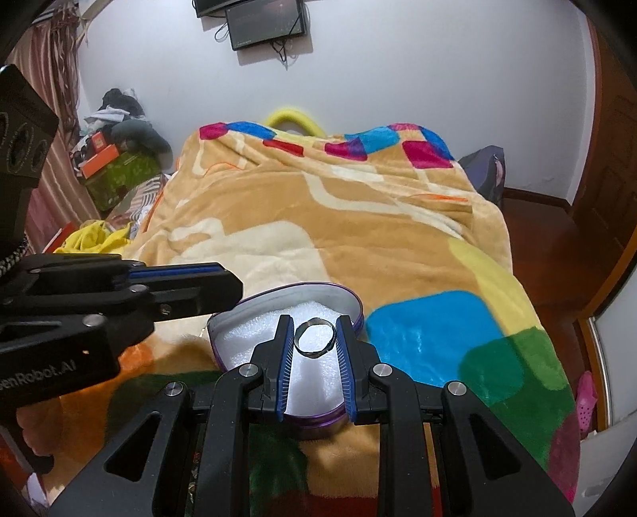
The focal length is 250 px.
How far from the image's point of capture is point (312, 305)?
167 millimetres

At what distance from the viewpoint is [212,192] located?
0.326 m

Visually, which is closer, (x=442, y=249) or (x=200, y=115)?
(x=442, y=249)

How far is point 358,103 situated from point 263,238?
119.1 centimetres

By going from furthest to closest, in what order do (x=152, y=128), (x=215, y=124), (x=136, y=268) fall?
(x=152, y=128) > (x=215, y=124) > (x=136, y=268)

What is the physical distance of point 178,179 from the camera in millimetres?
536

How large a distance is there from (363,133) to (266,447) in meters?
0.711

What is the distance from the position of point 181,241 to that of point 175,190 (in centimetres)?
32.1

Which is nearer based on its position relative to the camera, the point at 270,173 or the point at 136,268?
the point at 136,268

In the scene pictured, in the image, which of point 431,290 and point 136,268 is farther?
point 431,290

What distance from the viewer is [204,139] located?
56.0cm

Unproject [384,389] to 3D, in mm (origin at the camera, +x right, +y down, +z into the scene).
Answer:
(24, 41, 69)

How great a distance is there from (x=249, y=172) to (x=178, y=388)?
32.6cm

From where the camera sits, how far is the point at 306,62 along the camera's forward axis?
95.2 centimetres

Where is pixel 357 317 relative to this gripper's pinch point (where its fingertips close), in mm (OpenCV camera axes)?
(28, -3, 17)

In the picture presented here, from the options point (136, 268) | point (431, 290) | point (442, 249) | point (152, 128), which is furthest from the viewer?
point (152, 128)

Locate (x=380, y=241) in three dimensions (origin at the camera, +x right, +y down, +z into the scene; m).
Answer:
(0.069, -0.021, 0.234)

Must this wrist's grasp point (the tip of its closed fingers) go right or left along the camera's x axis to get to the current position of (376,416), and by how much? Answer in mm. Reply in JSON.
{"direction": "right", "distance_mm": 20}

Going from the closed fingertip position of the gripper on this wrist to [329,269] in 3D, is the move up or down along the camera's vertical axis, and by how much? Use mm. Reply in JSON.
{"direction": "up", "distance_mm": 31}

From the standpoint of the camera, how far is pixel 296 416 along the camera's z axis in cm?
9.7

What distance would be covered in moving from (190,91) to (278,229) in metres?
1.496

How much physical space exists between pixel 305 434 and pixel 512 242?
1.371 meters

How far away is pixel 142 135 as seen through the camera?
1.178m

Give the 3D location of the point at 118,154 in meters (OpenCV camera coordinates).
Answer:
(-1.205, -0.685, 1.081)

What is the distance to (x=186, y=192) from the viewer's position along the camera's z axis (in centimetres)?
49.2

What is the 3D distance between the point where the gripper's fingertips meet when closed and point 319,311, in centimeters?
3.4

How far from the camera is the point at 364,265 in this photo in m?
0.213
